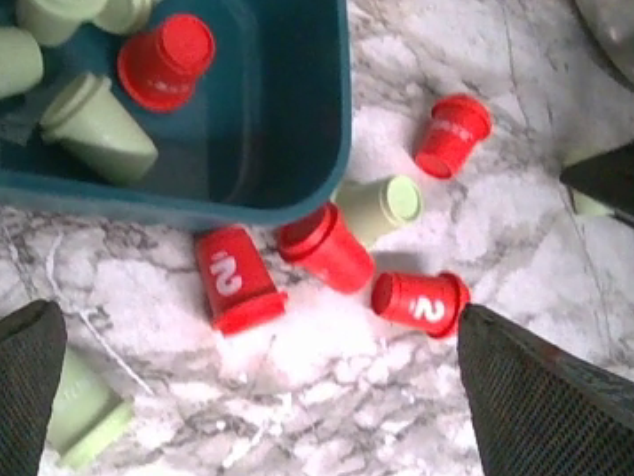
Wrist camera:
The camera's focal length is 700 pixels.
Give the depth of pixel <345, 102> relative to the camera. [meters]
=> Around 0.303 m
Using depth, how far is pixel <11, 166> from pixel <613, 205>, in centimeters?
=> Around 34.4 cm
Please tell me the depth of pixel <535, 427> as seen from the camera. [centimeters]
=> Around 11.1 cm
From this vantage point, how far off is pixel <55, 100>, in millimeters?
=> Around 278 mm
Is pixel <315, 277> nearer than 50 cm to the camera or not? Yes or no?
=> Yes
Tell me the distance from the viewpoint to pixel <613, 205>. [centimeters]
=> Around 43.6 cm
